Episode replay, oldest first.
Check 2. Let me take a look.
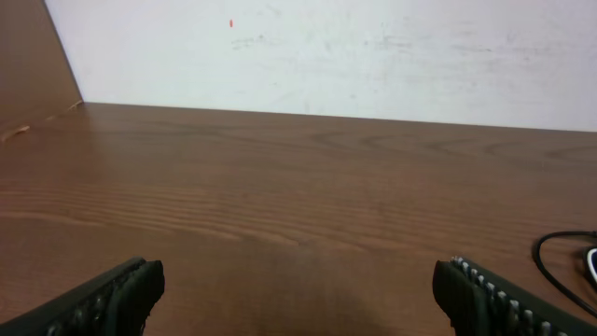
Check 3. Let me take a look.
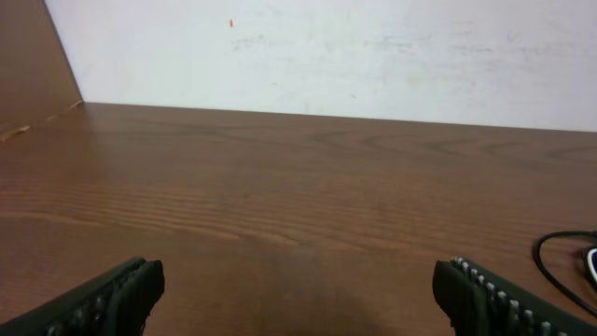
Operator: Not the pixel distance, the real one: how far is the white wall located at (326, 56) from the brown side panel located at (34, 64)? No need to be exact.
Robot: The distance is about 0.54 meters.
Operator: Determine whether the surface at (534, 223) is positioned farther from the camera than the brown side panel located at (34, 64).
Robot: nope
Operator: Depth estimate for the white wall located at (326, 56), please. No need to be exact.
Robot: I'd say 0.56 meters.
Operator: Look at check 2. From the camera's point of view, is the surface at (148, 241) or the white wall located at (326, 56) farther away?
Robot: The white wall located at (326, 56) is more distant.
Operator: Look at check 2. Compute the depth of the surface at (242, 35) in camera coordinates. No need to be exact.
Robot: That's 0.55 meters.
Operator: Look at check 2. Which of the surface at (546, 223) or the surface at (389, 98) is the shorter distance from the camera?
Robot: Should be the surface at (546, 223).
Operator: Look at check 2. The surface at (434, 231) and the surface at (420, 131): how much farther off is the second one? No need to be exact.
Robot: Close to 0.22 meters.
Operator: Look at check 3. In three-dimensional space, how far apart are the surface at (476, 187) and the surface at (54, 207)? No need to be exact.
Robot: The distance is about 0.55 meters.
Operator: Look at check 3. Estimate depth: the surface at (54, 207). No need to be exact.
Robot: I'd estimate 0.37 meters.
